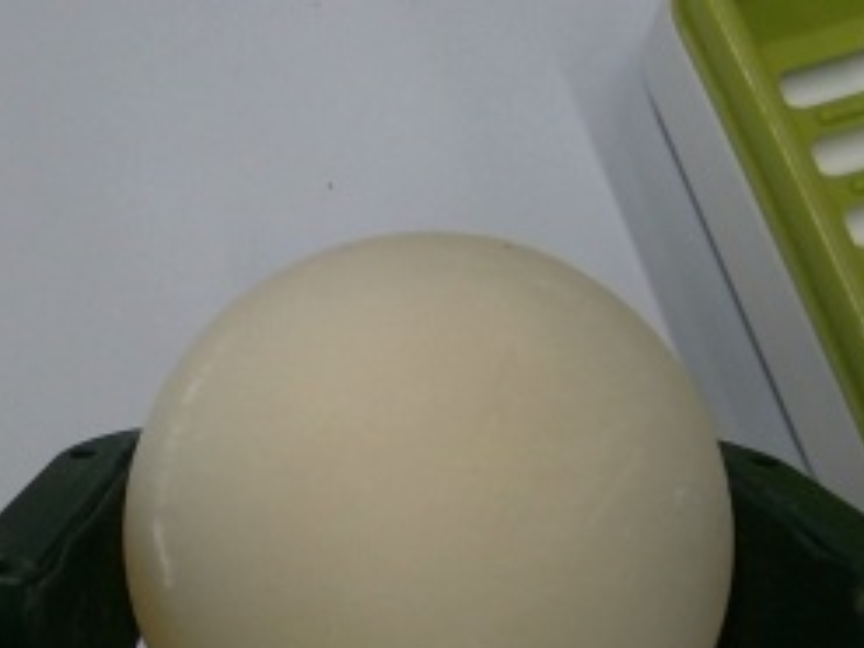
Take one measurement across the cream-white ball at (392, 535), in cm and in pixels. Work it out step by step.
Physical span ≈ 6.1 cm
Edge pixels: (127, 535), (729, 535)
Apparent span = 729 − 127 = 602 px
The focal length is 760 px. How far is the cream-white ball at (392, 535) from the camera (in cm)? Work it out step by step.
Depth = focal length × physical span ÷ apparent span = 760 × 6.1 ÷ 602 = 7.7 cm
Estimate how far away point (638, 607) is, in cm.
7.3
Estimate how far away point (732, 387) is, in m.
0.16
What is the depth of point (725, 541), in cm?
7.7
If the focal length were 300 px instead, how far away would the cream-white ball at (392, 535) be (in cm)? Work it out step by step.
Depth = focal length × physical span ÷ apparent span = 300 × 6.1 ÷ 602 = 3.0 cm
